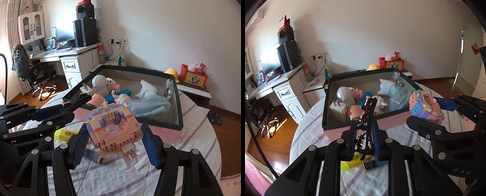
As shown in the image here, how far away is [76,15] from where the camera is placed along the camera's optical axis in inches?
46.26

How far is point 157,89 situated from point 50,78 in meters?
1.760

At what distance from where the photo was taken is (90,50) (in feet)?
3.783

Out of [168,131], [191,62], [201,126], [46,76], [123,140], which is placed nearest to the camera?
[123,140]

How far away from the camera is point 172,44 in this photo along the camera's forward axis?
1.046m

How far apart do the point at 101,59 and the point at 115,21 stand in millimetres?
583

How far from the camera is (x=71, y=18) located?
42.62 inches

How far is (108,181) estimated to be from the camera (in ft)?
0.456

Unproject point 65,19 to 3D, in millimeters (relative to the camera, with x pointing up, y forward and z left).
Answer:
(1382, 1245, 914)

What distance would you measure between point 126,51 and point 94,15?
0.689 meters

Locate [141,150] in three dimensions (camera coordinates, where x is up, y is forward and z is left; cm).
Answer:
(-10.5, 19.0, -4.3)

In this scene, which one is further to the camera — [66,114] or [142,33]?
[142,33]

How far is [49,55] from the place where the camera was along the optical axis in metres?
1.100

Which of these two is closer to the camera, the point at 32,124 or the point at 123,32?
the point at 32,124

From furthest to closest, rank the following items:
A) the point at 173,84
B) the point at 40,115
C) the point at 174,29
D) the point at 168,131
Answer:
the point at 174,29 > the point at 173,84 > the point at 168,131 > the point at 40,115

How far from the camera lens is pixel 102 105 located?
0.815ft

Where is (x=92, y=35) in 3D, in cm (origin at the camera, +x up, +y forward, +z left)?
(80.1, 113.8, 35.0)

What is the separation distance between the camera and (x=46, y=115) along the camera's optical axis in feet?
0.408

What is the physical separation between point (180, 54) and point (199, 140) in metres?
1.232

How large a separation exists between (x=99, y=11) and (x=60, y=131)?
154.3cm

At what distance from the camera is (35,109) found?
11.3 centimetres

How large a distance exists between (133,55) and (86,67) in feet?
2.050

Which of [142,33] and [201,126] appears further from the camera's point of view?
[142,33]
